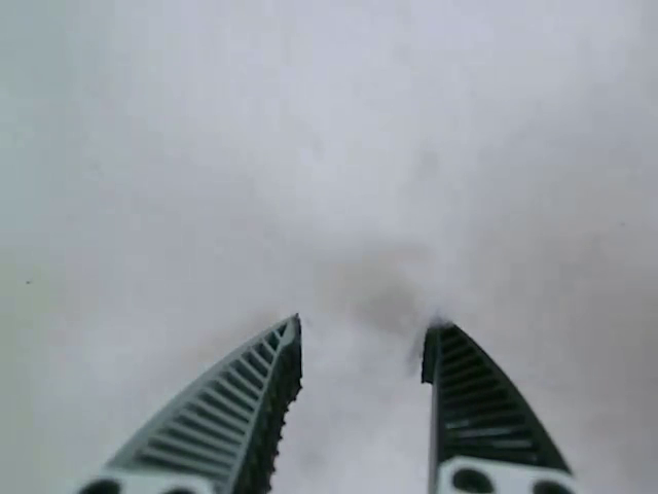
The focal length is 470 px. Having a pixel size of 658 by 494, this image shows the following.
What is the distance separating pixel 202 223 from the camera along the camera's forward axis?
13.2 cm

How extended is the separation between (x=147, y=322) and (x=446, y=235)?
0.300 ft

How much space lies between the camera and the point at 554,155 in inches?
4.79

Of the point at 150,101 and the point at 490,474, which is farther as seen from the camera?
the point at 150,101

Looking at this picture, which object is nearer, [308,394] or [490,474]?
[490,474]

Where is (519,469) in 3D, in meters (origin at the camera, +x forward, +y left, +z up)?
(0.078, -0.033, -0.038)

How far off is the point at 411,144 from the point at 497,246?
0.04 m

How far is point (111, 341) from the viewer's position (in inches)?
5.64

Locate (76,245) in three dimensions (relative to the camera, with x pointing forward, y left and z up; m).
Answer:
(0.135, 0.069, -0.001)

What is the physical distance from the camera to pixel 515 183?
0.406 feet

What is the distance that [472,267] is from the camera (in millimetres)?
131

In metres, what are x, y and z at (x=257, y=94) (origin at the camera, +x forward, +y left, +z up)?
(0.121, 0.016, 0.038)

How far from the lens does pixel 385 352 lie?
14.0 centimetres

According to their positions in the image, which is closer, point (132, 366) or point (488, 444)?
point (488, 444)

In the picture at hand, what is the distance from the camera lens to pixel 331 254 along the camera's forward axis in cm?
13.2

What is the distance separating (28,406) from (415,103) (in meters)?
0.15

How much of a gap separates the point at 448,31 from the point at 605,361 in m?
0.10

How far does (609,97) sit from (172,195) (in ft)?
0.38

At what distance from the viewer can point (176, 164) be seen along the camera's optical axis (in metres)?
0.13

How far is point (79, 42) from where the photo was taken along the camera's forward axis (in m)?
0.12

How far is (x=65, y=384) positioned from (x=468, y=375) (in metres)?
0.12
